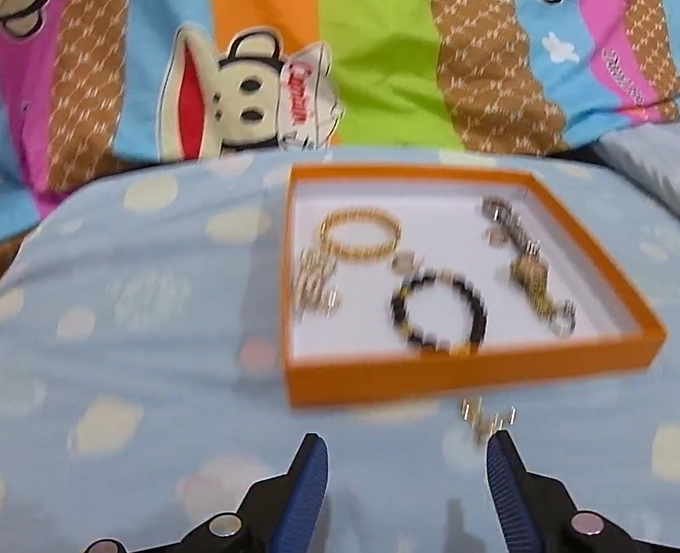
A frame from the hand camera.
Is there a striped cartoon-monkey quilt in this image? yes
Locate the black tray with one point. I can't spot any black tray.
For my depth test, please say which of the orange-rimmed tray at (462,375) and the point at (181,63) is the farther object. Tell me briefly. Probably the point at (181,63).
